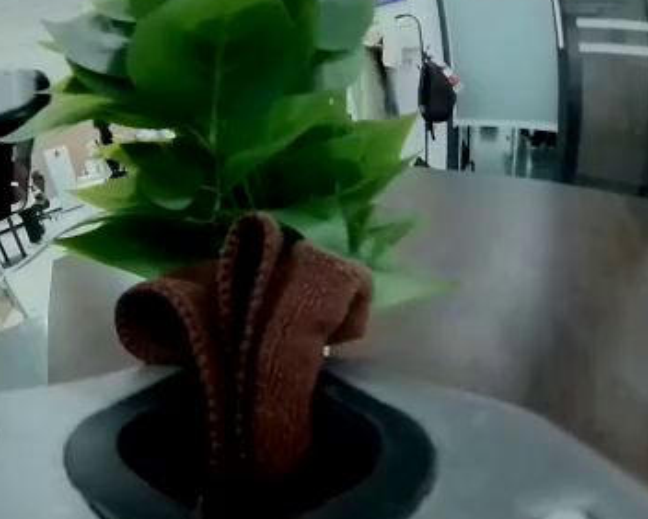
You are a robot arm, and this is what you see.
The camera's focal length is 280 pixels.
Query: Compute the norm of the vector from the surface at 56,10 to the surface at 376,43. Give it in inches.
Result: The distance is about 128.0 in.
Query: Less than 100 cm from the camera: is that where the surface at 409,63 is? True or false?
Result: False
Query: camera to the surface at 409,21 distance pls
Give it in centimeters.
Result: It's about 162.2 cm away.
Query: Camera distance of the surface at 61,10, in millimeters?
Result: The depth is 1316 mm.
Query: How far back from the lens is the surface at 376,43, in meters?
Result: 1.677 m from the camera.
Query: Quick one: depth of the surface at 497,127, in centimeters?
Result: The camera is 209.5 cm from the surface at 497,127.
